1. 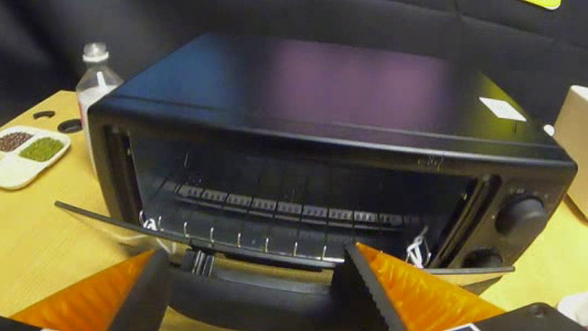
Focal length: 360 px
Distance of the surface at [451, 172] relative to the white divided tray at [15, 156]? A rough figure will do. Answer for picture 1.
0.54 meters
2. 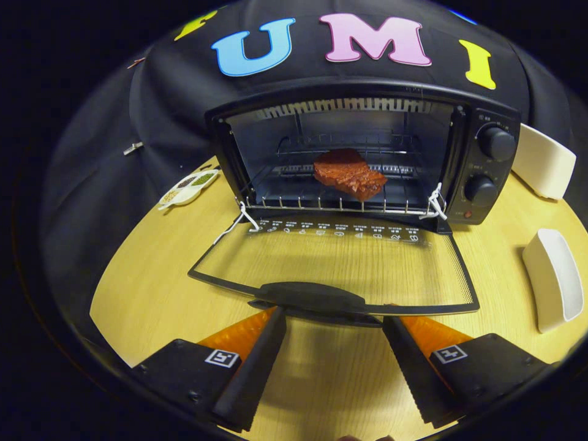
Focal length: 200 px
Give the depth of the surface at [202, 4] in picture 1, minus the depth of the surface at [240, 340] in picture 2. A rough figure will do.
0.53 meters
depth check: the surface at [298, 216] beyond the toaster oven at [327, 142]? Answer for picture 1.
yep
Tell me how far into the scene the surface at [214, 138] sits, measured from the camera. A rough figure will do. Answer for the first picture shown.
0.20 meters
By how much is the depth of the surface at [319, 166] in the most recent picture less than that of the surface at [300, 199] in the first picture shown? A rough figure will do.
0.16 meters
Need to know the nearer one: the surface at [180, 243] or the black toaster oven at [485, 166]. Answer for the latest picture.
the black toaster oven at [485, 166]
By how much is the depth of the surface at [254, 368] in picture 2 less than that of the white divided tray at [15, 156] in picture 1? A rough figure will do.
0.35 meters
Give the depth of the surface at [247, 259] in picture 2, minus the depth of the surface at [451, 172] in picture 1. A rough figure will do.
0.04 meters
